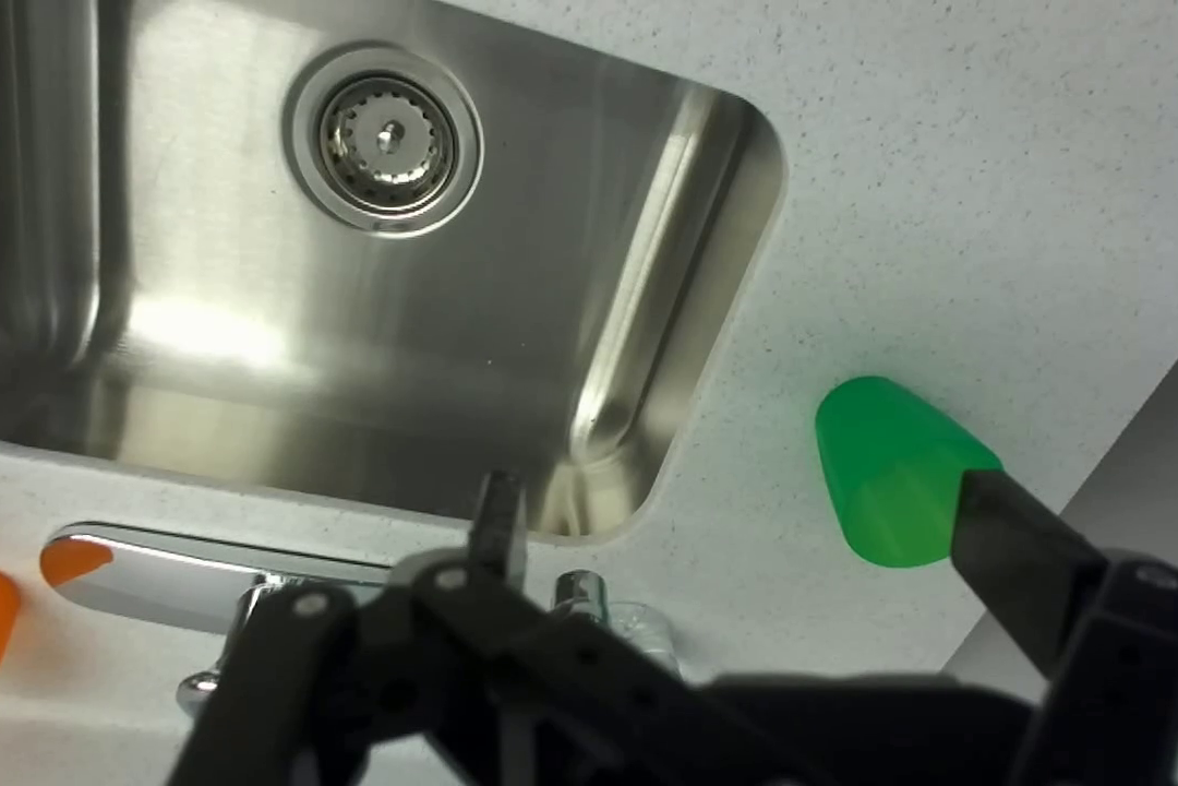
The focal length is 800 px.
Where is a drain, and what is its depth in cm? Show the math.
Position in the image: (384, 145)
Edge pixels: (293, 95), (472, 185)
Apparent size = sqrt((472 - 293)^2 + (185 - 95)^2) = 200 px
Actual size: about 11.9 cm
Distance = focal length * actual size / apparent size = 800 * 11.9 / 200 = 47.6 cm
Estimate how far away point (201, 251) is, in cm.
52.0
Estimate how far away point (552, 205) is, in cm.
52.6
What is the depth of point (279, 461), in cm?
48.7
